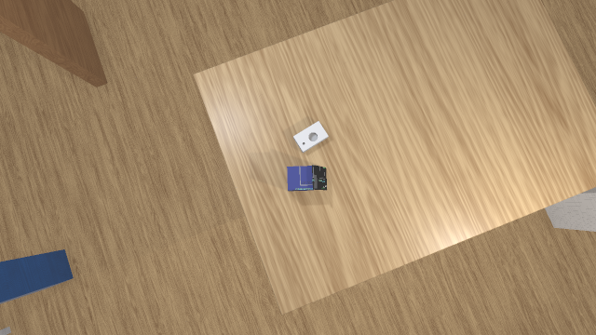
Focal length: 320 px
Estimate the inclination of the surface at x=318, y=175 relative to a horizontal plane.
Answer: about 61 deg
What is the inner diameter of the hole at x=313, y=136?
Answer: about 2.6 cm
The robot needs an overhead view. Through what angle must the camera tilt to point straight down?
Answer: about 7 deg
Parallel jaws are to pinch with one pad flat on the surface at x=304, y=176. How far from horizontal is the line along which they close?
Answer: about 90 deg
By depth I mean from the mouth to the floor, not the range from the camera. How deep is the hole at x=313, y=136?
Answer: about 1.5 cm
